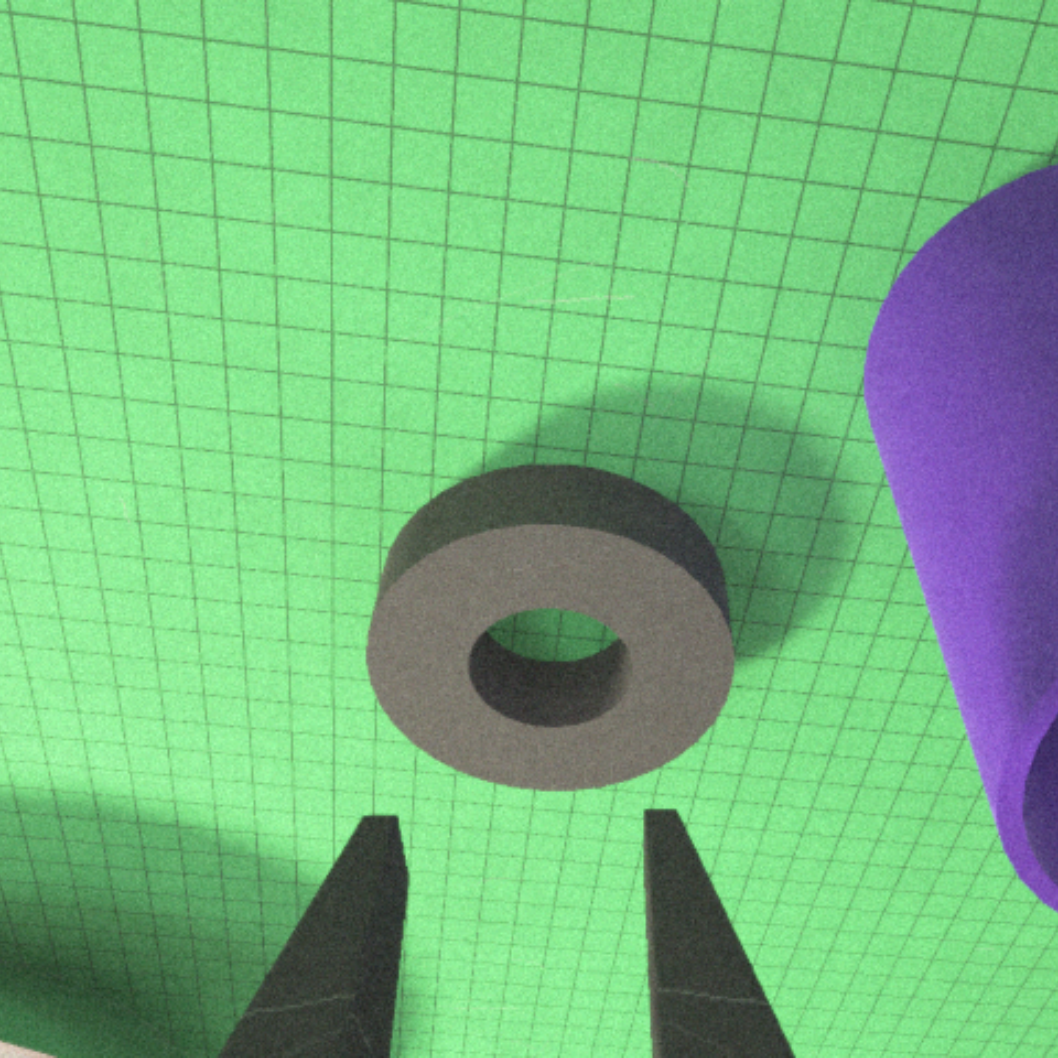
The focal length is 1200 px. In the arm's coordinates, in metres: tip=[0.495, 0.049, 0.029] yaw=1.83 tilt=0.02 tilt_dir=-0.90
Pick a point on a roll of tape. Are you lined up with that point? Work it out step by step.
Roll of tape: pixel (565, 563)
Going straight down, the gripper lands at: (554, 409)
Offset right in the picture ≈ 0.003 m
Offset up in the picture ≈ -0.021 m
Picture right, in the arm's axes = (cos(yaw), sin(yaw)) = (cos(1.83), sin(1.83)) = (-0.256, 0.967)
Picture up, in the arm's axes = (-sin(yaw), cos(yaw)) = (-0.967, -0.256)
Move = offset right × picture right + offset up × picture up = 0.003 × (-0.256, 0.967) + (-0.021) × (-0.967, -0.256) = (0.020, 0.008) m
New position = tip + move = (0.495, 0.049) + (0.020, 0.008) = (0.515, 0.057) m
Length of the move = √(0.020² + 0.008²) = 0.022 m
Lined up (within 0.02 m)? 0.022 ≥ 0.02, so no
